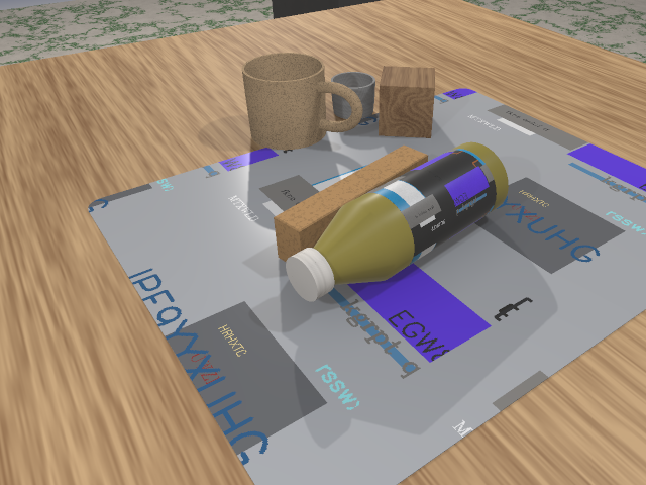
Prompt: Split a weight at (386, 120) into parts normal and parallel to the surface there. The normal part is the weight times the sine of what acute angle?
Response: 0 degrees

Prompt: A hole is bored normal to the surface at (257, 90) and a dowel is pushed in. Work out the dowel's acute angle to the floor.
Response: 0 degrees

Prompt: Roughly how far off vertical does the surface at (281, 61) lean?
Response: 0 degrees

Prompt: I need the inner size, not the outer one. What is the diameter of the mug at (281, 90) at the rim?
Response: 0.069 metres

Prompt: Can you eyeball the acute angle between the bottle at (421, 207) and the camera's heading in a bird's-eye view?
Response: 51 degrees

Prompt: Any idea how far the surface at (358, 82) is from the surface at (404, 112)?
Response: 0.089 metres

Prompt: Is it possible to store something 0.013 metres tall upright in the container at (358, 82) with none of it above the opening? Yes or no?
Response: yes

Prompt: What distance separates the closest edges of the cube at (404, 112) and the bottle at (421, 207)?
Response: 0.099 metres

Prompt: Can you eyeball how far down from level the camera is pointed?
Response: 37 degrees

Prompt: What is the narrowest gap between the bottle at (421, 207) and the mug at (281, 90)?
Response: 0.104 metres

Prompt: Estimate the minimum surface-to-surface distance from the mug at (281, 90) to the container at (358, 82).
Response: 0.020 metres

